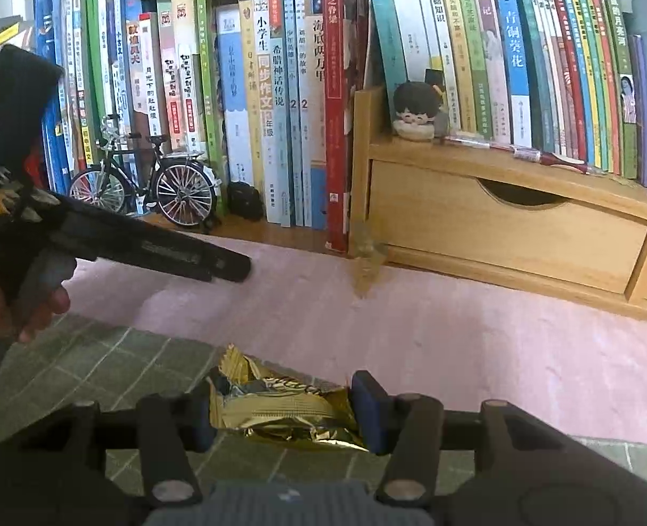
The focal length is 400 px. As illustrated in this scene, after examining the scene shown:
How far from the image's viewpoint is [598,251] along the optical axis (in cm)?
25.0

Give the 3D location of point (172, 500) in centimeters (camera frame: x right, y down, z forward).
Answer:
(-2.3, 3.6, 4.9)

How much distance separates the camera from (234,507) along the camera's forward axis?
4.9cm

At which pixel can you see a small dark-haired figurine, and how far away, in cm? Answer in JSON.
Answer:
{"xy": [417, 112], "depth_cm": 25.8}

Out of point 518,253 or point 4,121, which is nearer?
point 4,121

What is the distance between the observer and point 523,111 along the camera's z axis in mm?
278

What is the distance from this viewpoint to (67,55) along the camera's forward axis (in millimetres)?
299

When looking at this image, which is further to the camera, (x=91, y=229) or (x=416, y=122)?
(x=416, y=122)

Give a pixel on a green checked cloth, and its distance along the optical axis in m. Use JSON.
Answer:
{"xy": [108, 357], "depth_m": 0.198}

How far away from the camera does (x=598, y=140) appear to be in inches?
10.46

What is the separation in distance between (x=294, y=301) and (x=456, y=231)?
0.132m

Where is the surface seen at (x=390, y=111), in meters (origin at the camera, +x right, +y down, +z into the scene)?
(0.051, -0.114, 0.280)

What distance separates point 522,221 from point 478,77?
12.2cm

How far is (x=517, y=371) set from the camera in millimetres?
199

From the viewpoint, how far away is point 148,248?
149 mm

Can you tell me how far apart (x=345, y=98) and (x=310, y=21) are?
3.07 inches

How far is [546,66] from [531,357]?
8.99 inches

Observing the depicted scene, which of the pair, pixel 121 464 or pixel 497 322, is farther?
pixel 497 322

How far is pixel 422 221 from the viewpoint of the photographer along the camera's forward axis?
0.291m
